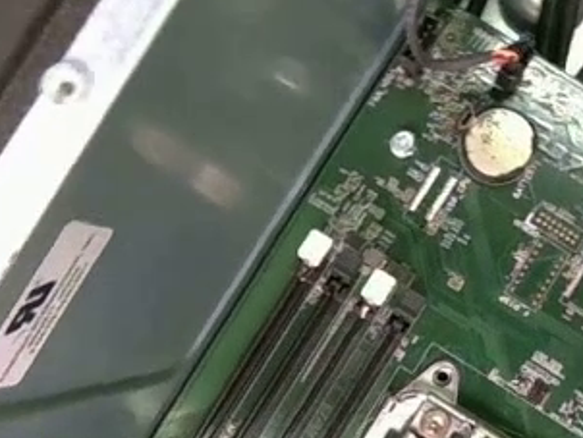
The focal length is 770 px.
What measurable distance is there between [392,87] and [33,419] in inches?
5.42

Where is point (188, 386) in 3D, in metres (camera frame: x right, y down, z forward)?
(-0.030, 0.050, 0.230)

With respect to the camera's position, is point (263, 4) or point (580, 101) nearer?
point (263, 4)

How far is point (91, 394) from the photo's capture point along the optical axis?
0.167 m

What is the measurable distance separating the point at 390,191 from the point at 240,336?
62 mm

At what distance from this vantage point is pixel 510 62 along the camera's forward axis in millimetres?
209

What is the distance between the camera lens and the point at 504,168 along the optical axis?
21.6cm

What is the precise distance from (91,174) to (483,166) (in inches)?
5.22

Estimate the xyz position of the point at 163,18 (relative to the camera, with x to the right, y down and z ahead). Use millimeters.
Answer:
(-13, -21, 84)

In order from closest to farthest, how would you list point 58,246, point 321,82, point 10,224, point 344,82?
point 10,224
point 58,246
point 321,82
point 344,82

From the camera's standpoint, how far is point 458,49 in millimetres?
229

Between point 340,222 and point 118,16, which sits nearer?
point 118,16

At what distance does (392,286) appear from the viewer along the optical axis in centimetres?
20.6

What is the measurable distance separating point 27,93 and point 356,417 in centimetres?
15.8

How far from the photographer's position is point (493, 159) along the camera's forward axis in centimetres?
21.7

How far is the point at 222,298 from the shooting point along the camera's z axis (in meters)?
0.222

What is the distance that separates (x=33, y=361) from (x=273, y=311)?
0.324ft

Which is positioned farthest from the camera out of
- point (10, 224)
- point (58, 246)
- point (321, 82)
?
point (321, 82)

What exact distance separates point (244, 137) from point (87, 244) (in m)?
0.049

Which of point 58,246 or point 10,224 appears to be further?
point 58,246

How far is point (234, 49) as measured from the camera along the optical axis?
13.4 cm

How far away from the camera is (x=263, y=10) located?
13.6 centimetres

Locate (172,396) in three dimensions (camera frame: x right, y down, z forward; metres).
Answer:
(-0.035, 0.053, 0.229)
